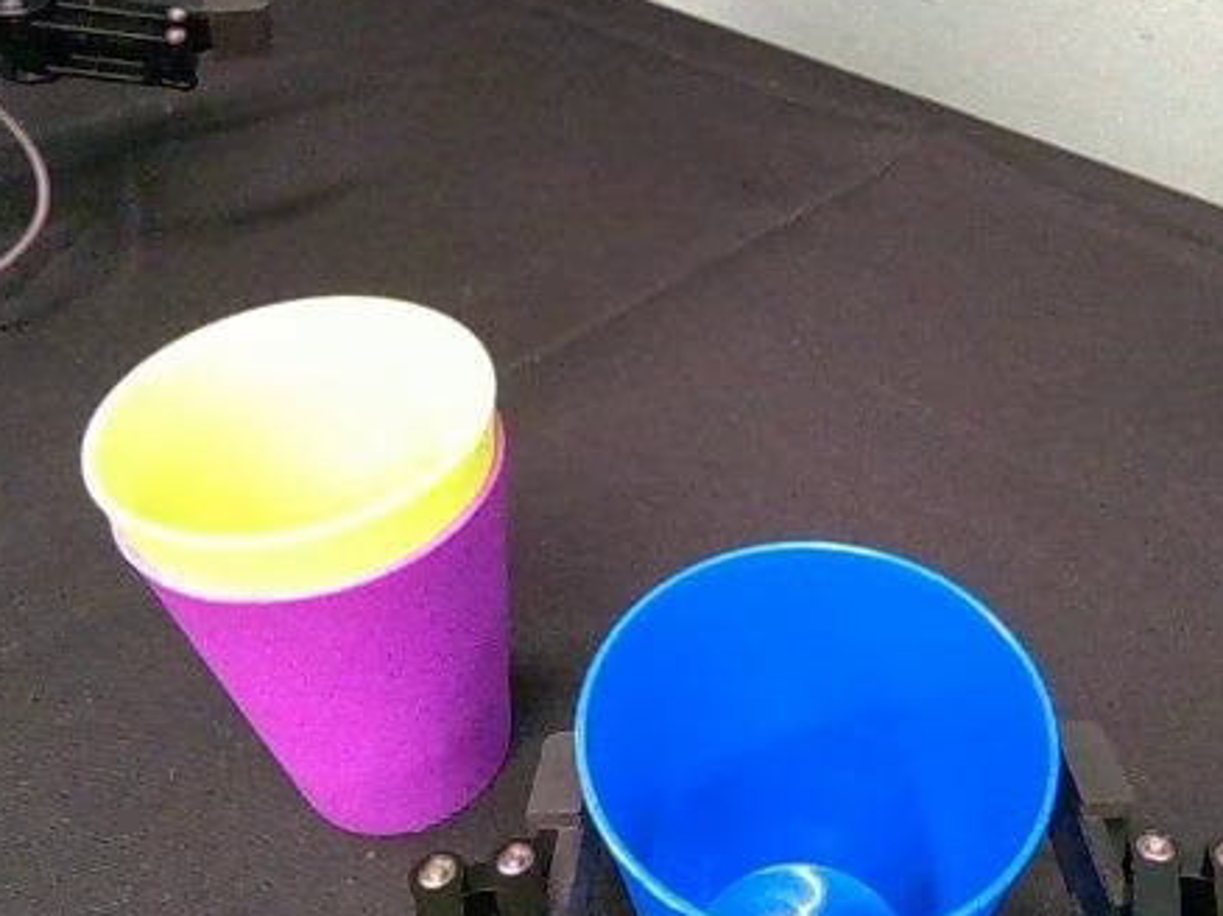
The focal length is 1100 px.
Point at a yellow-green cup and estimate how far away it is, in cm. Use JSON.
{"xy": [291, 448], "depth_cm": 20.5}
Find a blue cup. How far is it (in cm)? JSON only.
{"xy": [819, 735], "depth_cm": 19.4}
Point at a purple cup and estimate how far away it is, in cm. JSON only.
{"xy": [367, 685], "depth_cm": 18.1}
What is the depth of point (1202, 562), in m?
0.282
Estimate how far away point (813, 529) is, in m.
0.290
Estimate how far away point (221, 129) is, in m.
0.472
